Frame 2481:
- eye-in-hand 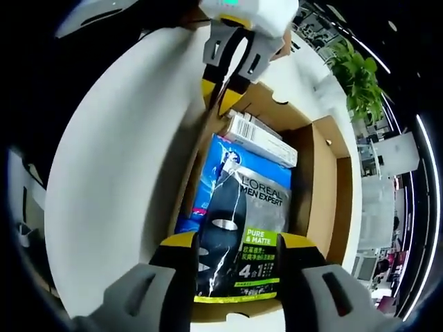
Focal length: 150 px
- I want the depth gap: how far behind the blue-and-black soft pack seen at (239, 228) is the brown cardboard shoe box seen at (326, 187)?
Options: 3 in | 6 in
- 3 in
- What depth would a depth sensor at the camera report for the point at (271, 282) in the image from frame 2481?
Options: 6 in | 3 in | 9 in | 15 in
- 6 in
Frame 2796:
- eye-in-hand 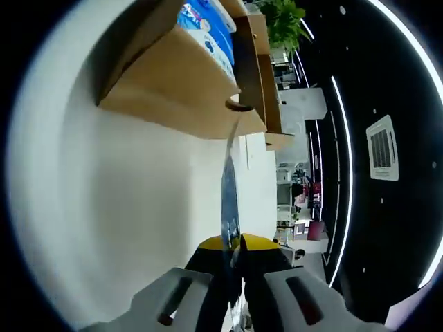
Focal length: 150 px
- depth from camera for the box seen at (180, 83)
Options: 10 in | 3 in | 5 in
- 3 in
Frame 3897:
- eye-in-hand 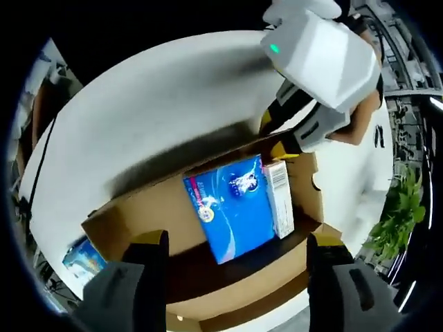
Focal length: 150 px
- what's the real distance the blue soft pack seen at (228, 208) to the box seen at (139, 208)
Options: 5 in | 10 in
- 5 in
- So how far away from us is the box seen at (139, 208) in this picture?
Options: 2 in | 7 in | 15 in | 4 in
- 7 in
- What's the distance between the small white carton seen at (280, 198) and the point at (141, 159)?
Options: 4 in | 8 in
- 8 in
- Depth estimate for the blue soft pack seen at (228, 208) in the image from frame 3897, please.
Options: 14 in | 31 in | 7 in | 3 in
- 7 in
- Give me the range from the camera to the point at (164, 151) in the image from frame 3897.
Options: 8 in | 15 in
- 8 in
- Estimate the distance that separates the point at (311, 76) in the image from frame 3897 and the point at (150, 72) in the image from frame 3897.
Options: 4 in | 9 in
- 9 in
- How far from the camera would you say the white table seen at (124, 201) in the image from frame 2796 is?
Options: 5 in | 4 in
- 4 in
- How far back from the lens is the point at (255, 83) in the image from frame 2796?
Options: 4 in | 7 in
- 7 in
